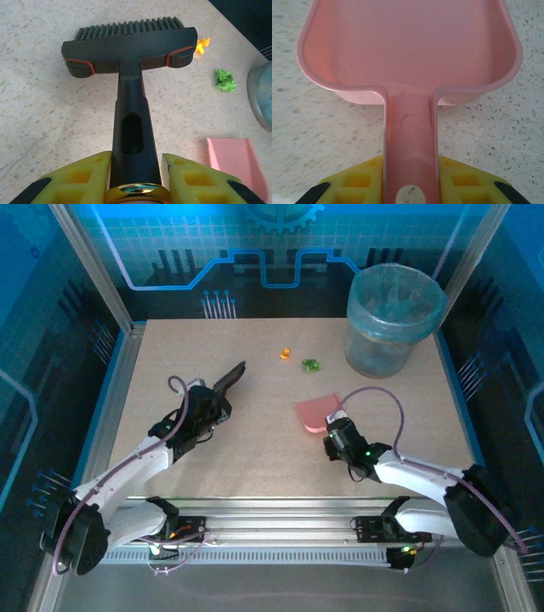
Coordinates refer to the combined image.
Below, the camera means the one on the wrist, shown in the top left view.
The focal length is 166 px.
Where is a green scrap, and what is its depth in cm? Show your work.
Position in the image: (225, 80)
Edge pixels: (226, 71), (226, 91)
Size in the image = 91 - 71 = 20 px
Real size ≈ 4.9 cm
Depth = focal length · real size / size in the image = 166 · 4.9 / 20 = 40.7 cm
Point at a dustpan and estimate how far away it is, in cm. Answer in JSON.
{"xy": [233, 159], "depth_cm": 35.2}
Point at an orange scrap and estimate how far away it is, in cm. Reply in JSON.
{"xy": [203, 44], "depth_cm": 37.5}
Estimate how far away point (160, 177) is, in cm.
8.0
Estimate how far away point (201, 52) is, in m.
0.379
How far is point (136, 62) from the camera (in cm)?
14.2
